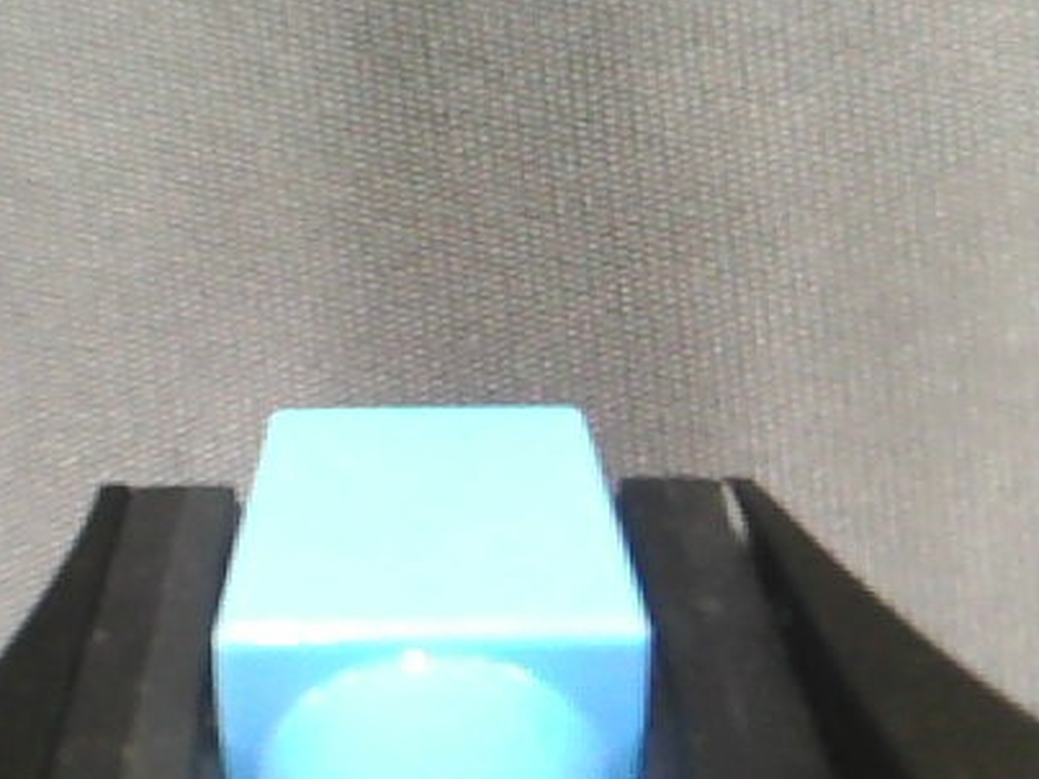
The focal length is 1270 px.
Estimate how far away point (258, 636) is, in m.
0.082
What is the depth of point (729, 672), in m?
0.084
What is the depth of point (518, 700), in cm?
8.0
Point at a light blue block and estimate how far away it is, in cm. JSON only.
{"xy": [430, 636], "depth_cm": 8.1}
